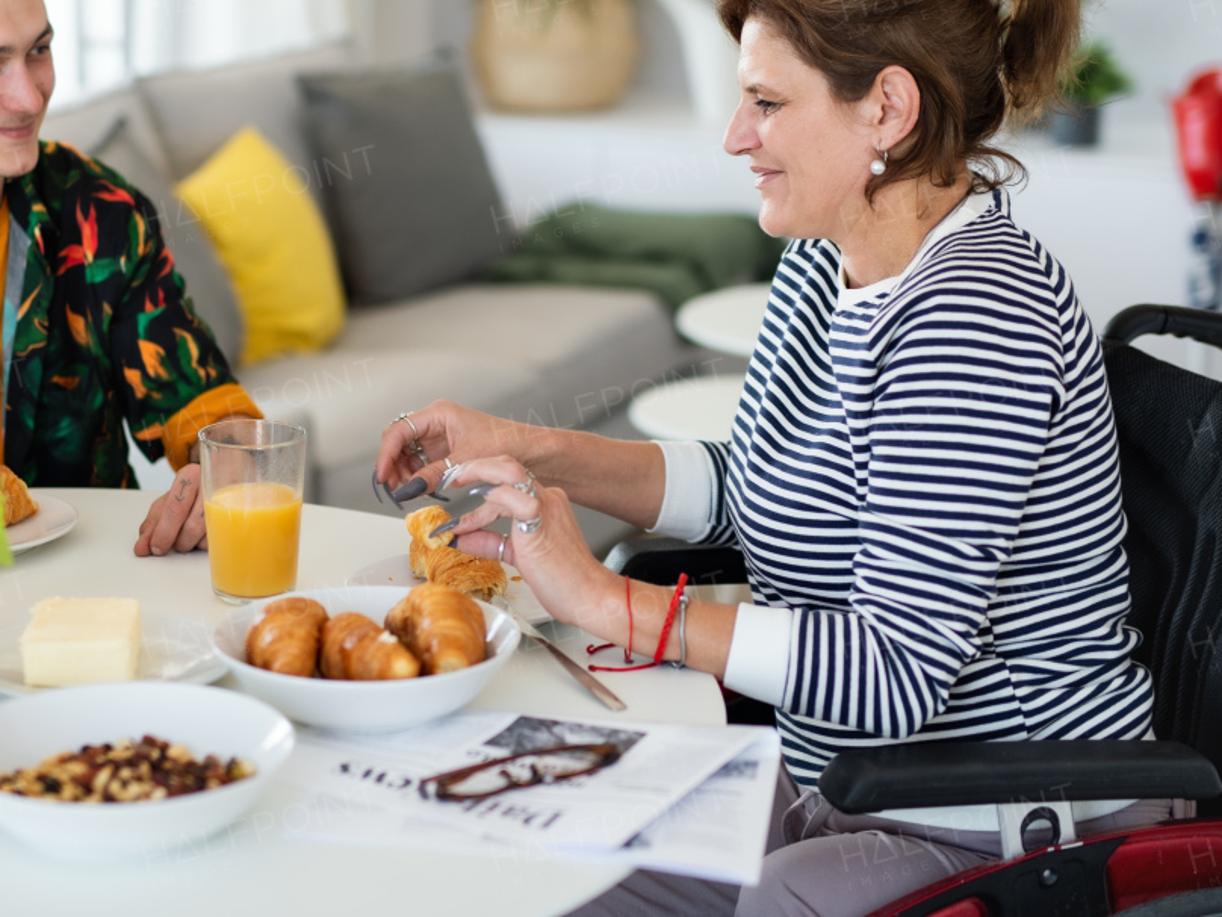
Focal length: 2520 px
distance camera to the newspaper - 5.3 ft
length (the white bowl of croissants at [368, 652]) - 0.7 ft
